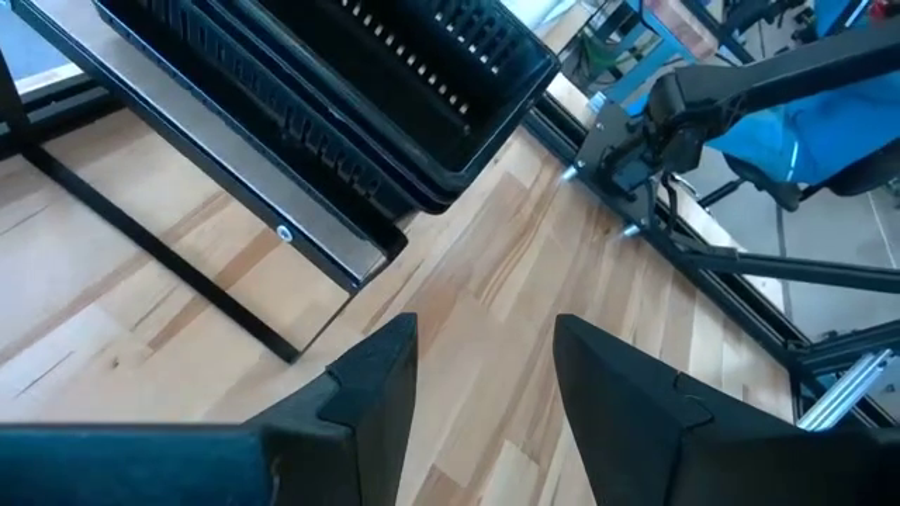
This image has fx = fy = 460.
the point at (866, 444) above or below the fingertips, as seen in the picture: below
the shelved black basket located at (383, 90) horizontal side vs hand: left
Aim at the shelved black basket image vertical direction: up
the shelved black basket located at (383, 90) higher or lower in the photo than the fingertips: higher
